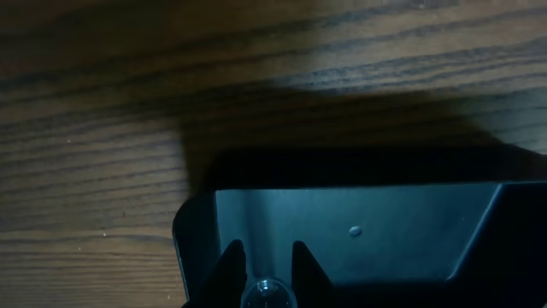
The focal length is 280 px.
**Which lies at a shorter distance from the camera: the surface at (342,96) or the surface at (330,273)?**
The surface at (342,96)

**Compute the depth of the surface at (229,265) in camera coordinates. (in cm)**
7.7 cm

**What's the distance to the surface at (371,259) from the camera position, in cm?**
17.9 cm

**Compared with the surface at (166,245), is the surface at (458,81) farther from the camera? Answer yes or no.**
No

**How far off is the surface at (17,139) from whoever took this picture, in cm?**
12.5 cm

**how far is the surface at (17,139) from the surface at (371,259) in real life
(in cm)**
20.3 cm

**What's the length of the vector from the surface at (166,245) to the surface at (229,265), in cm?**
10.1 cm

